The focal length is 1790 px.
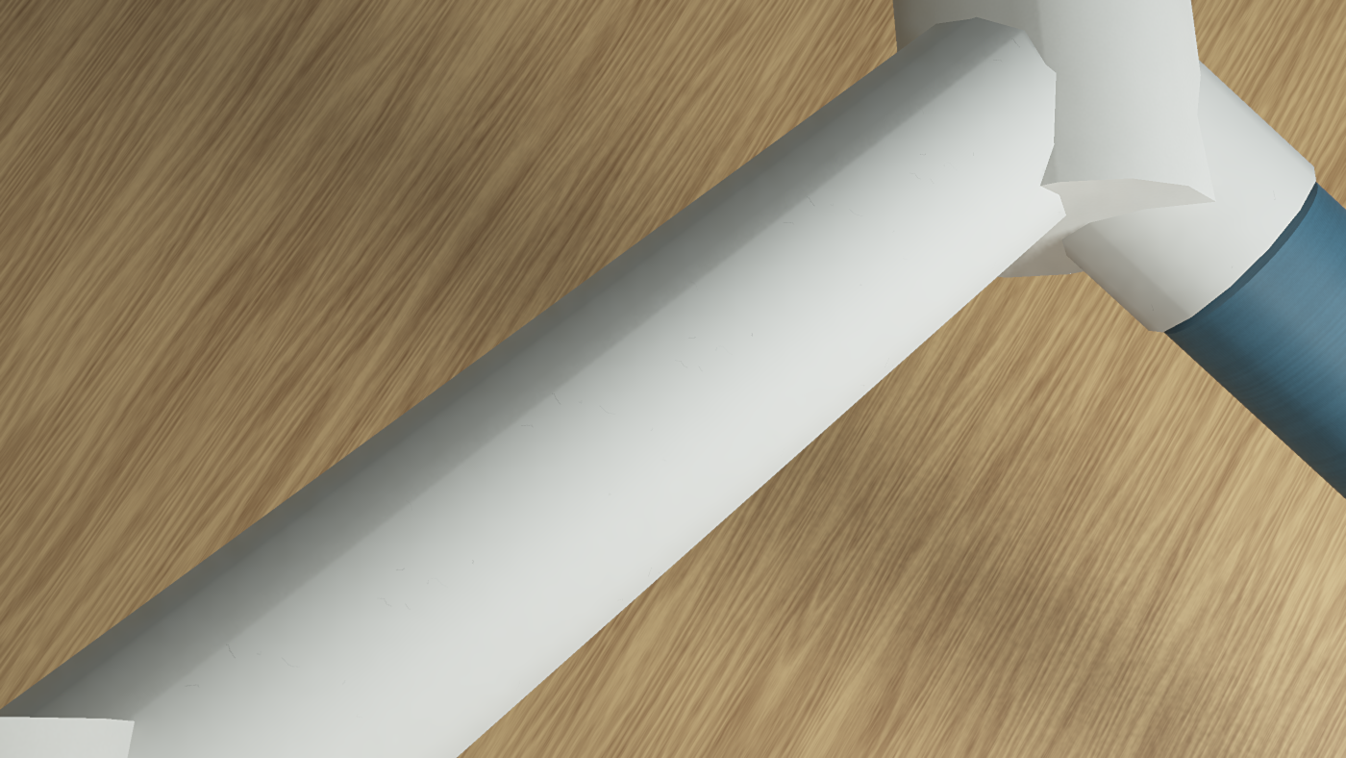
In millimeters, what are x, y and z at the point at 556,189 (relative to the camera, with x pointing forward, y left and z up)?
(791, 52, 84)

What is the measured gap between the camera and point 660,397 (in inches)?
14.76

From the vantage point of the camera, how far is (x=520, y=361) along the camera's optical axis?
1.237 ft

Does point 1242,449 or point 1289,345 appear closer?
point 1289,345

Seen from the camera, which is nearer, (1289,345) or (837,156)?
(837,156)

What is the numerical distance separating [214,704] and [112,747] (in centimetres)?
2.0

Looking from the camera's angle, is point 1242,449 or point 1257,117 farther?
point 1242,449

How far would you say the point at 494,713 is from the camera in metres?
0.358

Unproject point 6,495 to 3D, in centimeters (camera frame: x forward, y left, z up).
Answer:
(75.9, 28.3, -5.0)

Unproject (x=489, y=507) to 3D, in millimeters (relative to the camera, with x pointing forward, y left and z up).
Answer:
(351, 36, -25)

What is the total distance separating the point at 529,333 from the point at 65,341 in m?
0.451

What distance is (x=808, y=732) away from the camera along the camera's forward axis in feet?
2.402

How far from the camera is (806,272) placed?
1.318ft

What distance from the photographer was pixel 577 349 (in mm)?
378

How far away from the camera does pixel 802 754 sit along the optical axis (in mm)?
730

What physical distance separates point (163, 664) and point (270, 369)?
0.461 m

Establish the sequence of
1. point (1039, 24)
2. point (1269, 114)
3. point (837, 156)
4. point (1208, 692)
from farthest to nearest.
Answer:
point (1269, 114)
point (1208, 692)
point (1039, 24)
point (837, 156)

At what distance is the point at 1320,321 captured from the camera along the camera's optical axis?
1.556 feet

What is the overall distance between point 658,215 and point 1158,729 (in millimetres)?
303

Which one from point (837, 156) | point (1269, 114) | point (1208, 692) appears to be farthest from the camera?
point (1269, 114)

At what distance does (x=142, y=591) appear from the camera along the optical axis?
74.8cm

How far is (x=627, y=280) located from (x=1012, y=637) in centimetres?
39.9

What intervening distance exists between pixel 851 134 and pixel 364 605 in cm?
17.3
